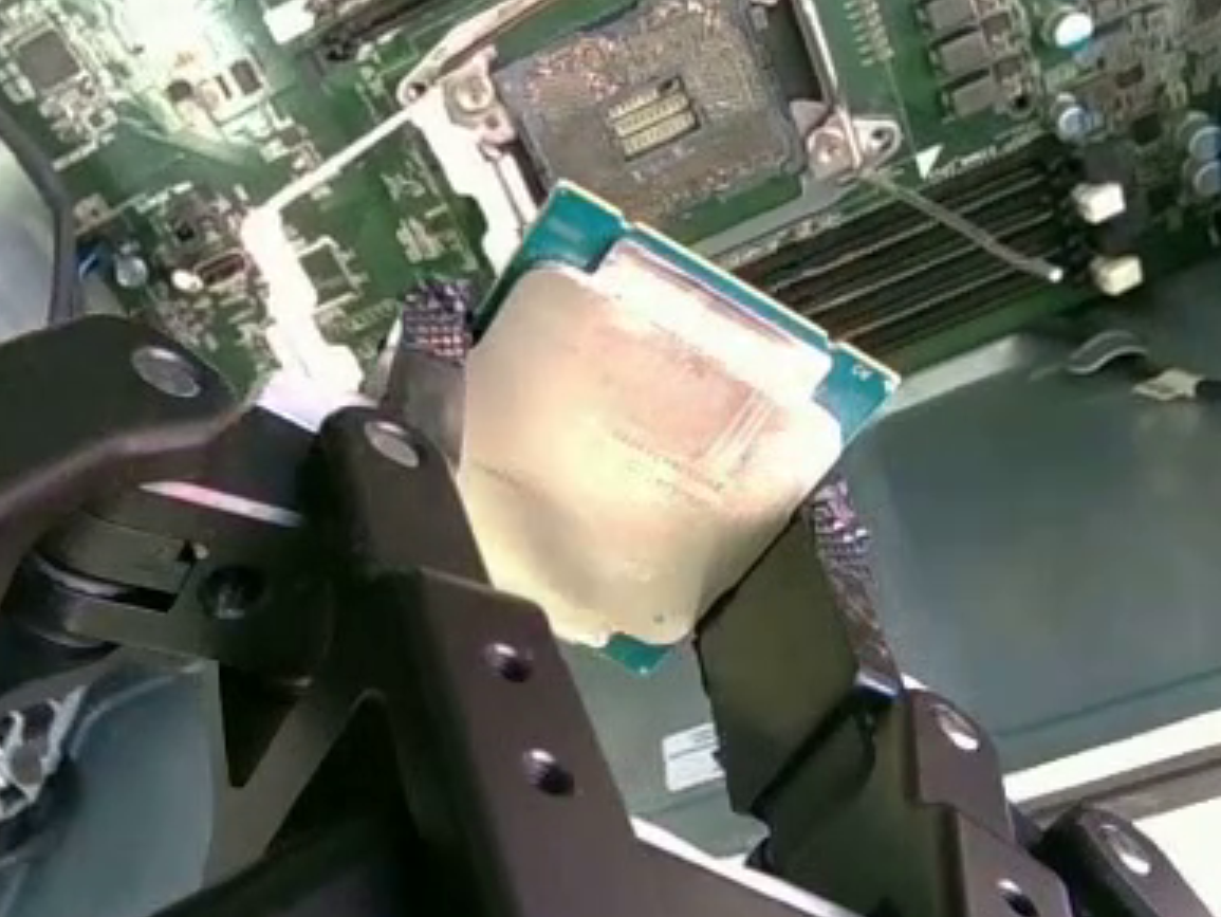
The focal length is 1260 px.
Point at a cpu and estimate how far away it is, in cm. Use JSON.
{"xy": [667, 417], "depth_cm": 14.0}
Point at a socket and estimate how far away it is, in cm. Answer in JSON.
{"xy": [648, 90], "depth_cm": 28.9}
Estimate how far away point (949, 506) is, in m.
0.290
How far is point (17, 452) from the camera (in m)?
0.086
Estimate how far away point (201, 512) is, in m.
0.100
